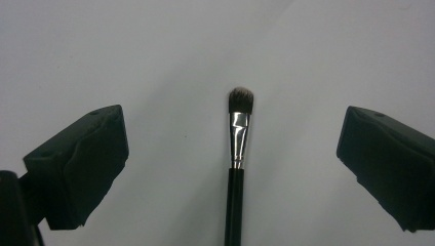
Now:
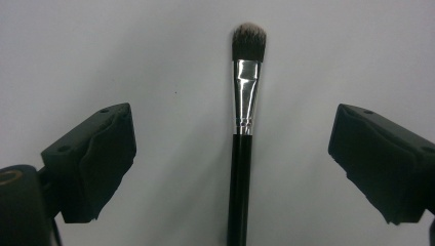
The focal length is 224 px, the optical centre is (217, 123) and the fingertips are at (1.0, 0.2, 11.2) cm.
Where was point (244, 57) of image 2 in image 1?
[237, 110]
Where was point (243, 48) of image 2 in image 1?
[237, 104]
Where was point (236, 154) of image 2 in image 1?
[231, 184]
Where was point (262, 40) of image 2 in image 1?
[250, 99]
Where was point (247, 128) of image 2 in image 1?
[240, 163]
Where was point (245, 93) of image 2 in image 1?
[238, 137]
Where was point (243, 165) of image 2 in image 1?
[237, 193]
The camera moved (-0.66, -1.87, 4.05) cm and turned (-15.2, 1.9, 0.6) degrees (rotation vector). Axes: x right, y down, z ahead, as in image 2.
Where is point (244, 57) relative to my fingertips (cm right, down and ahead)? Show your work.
Same point in image 1: (237, 110)
Lens distortion: small
With the camera's turn undone = (237, 110) rotated by (15.2, -1.9, -0.6) degrees = (230, 48)
Parallax in x = 230 - 244 = -14 px
Pixels from centre = 230 - 217 = 13 px
Depth = (focal length × move right - pixels from centre × move ahead) / parallax = (224 × (-0.66) - 13 × 4.05) / (-14) = (-147.84 - 52.65) / (-14) = -200.49 / (-14) = 14.3 cm
Right of the camera = (x - centre x) × depth / focal length = (244 - 217) × 14.3 / 224 = 1.7 cm
Down from the camera = (y - centre y) × depth / focal length = (57 - 123) × 14.3 / 224 = -4.2 cm
From the fingertips = (right, down, depth) - fingertips = (1.7, -4.2, 14.3) - (1.0, 0.2, 11.2) = (0.7, -4.4, 3.1) cm
Between the fingers? no
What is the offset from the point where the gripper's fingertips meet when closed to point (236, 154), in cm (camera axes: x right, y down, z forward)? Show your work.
Same point in image 1: (231, 184)
Lens distortion: small
With the camera's turn undone = (231, 184) rotated by (15.2, -1.9, -0.6) degrees = (223, 123)
Parallax in y = 123 - 154 = -31 px
Pixels from centre = 123 - 123 = 0 px
Depth = (focal length × move down - pixels from centre × move ahead) / parallax = (224 × (-1.87) - 0 × 4.05) / (-31) = (-418.88 - 0) / (-31) = -418.88 / (-31) = 13.5 cm
Right of the camera = (x - centre x) × depth / focal length = (236 - 217) × 13.5 / 224 = 1.1 cm
Down from the camera = (y - centre y) × depth / focal length = (154 - 123) × 13.5 / 224 = 1.9 cm
From the fingertips = (right, down, depth) - fingertips = (1.1, 1.9, 13.5) - (1.0, 0.2, 11.2) = (0.1, 1.7, 2.3) cm
Between the fingers? no
